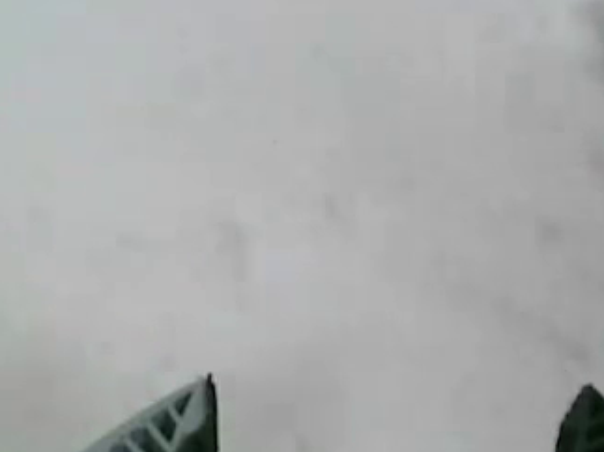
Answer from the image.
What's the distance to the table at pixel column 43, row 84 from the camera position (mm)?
226
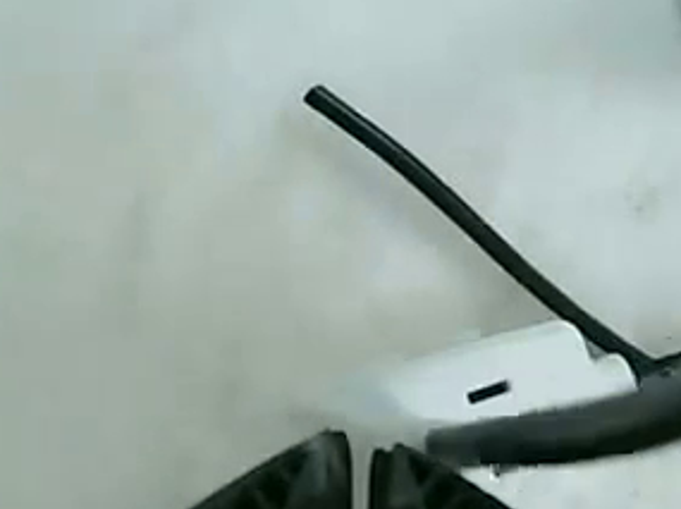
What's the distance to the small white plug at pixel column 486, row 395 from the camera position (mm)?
180
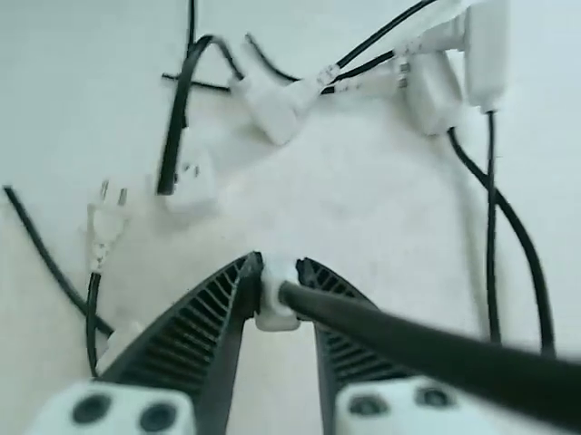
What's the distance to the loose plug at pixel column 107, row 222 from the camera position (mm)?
241
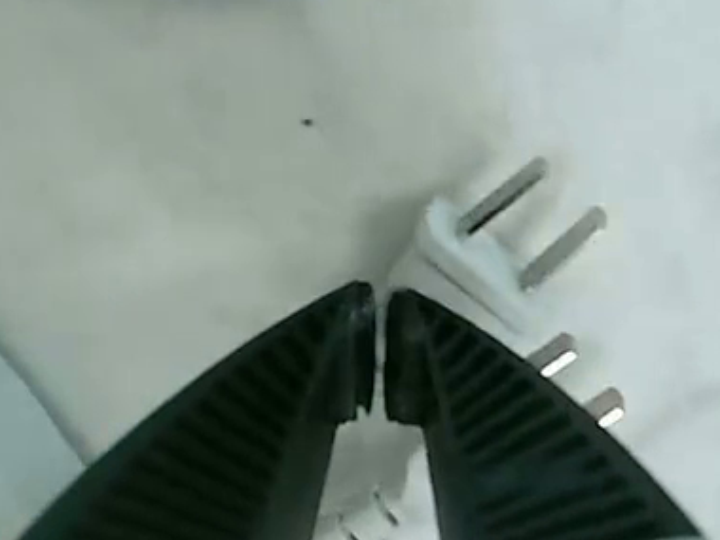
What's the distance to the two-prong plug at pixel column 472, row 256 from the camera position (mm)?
124
